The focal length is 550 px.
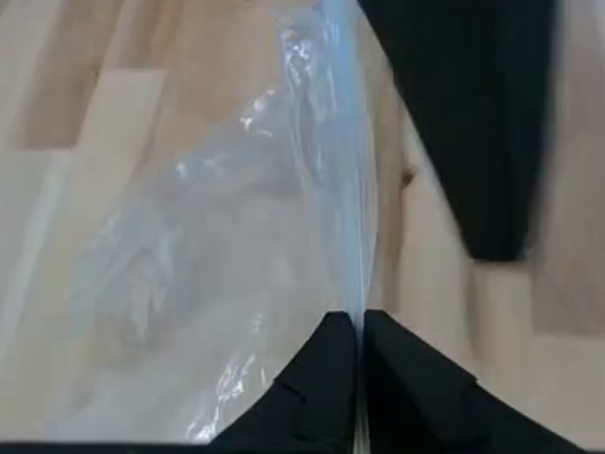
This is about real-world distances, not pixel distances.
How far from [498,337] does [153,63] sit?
0.226 meters

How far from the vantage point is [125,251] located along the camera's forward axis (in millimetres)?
250

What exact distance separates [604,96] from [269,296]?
7.26 inches

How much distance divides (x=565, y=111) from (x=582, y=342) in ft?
0.367

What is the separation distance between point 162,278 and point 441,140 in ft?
0.599

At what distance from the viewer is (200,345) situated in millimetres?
226

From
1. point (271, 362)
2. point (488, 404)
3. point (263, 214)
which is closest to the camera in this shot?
point (488, 404)

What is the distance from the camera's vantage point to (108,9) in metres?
0.326

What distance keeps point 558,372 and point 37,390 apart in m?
0.210

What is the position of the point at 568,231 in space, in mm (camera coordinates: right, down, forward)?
(113, 2, 232)

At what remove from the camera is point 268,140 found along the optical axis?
0.888 feet

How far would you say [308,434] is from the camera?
0.195 ft

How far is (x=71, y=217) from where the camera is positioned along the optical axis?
0.261 meters

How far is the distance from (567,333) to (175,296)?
0.529 feet

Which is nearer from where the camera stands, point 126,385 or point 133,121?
point 126,385

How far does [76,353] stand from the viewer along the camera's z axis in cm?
22.9

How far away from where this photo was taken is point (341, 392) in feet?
0.230

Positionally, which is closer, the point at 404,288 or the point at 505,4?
the point at 505,4

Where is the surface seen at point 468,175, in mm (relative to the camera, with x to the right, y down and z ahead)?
(24, -7, 80)

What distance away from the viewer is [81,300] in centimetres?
24.1

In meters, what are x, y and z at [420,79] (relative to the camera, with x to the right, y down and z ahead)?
(0.018, -0.022, 0.084)

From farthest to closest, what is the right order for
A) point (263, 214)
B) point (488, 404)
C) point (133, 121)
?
point (133, 121), point (263, 214), point (488, 404)
